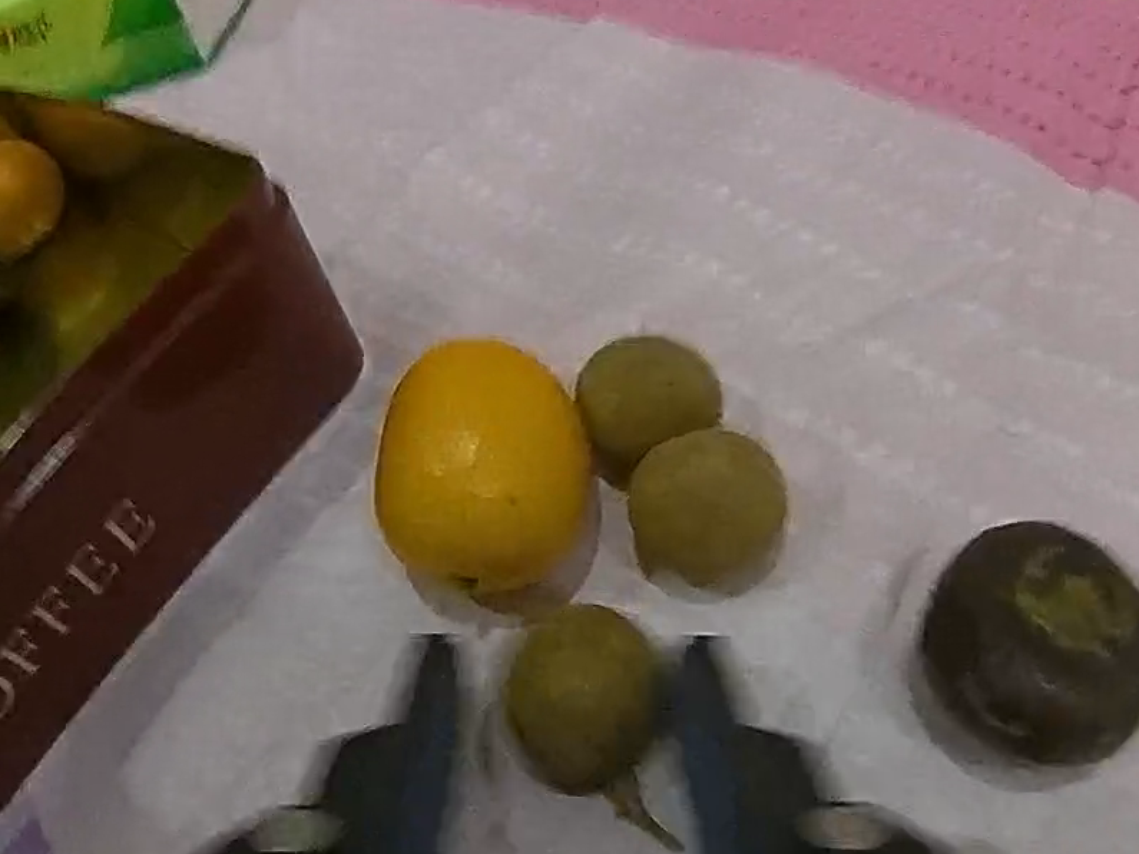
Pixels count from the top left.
(1) How wide does the hand have to open to take the small round brown fruit near (701, 493) in centimetres? Round it. Digits only.
Solution: 2
(2) What's the camera's distance to the dark fruit near (1043, 649) in centimetres? Round it. Digits only.
Solution: 10
(3) Let me check the distance from the orange fruit near (9, 197) to the dark fruit near (1043, 649). [centimetres] Round it. Digits only.
Solution: 27
